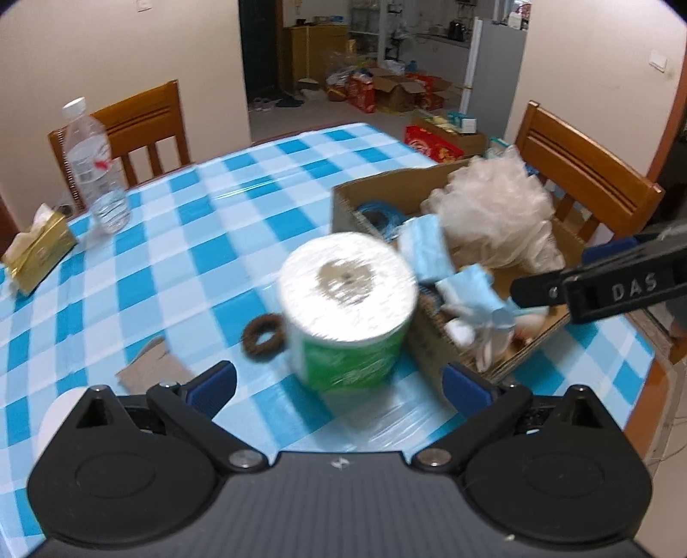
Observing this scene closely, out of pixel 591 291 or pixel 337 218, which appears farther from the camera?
pixel 337 218

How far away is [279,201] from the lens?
0.455 meters

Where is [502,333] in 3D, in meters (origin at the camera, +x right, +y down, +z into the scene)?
(0.142, 0.039, 0.253)

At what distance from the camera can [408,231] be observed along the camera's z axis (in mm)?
341

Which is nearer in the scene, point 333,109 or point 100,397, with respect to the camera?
point 100,397

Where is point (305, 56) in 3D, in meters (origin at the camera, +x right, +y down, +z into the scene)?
(-0.390, -2.618, 2.913)

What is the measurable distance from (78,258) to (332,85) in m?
3.578

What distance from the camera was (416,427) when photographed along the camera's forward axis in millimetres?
250

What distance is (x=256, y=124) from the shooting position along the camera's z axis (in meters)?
2.573

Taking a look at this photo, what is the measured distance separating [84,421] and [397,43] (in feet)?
15.611

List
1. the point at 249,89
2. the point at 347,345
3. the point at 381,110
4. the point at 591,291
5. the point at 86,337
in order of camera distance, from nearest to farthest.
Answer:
the point at 591,291 < the point at 347,345 < the point at 86,337 < the point at 381,110 < the point at 249,89

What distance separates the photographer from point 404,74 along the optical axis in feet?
9.846

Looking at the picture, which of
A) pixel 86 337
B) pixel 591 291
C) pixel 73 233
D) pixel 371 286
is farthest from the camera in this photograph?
pixel 73 233

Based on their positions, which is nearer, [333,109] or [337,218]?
[337,218]

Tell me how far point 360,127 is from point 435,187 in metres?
0.343

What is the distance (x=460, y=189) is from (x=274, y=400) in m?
0.279

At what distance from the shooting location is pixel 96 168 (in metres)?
0.325

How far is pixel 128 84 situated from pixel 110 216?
159.3 cm

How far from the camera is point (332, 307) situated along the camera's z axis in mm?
209

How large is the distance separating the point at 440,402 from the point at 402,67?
12.715 ft

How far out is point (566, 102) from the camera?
112.1 cm

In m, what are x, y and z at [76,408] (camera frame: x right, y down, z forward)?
(-0.077, 0.035, 0.065)

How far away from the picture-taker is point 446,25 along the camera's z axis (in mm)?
3239
